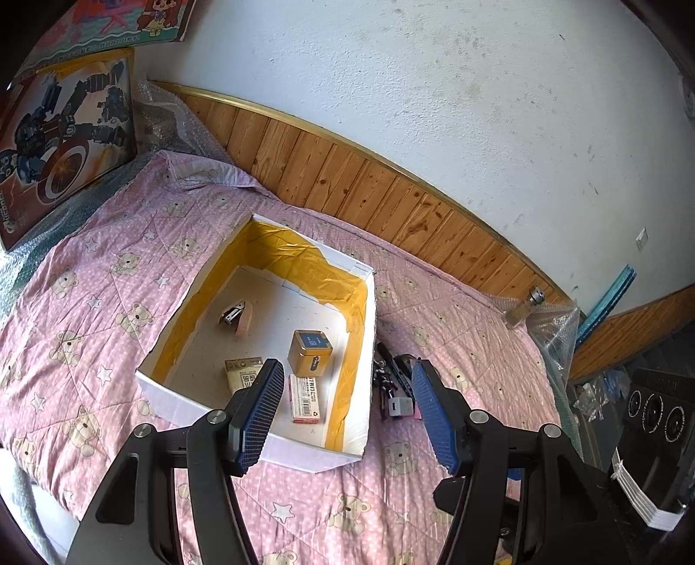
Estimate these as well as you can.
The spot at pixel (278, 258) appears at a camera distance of 45 cm.
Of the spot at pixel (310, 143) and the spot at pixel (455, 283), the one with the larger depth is the spot at pixel (455, 283).
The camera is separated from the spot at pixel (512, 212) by 68 cm.
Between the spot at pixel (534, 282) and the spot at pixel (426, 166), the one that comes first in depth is the spot at pixel (426, 166).
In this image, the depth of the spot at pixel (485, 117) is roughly 51 cm.
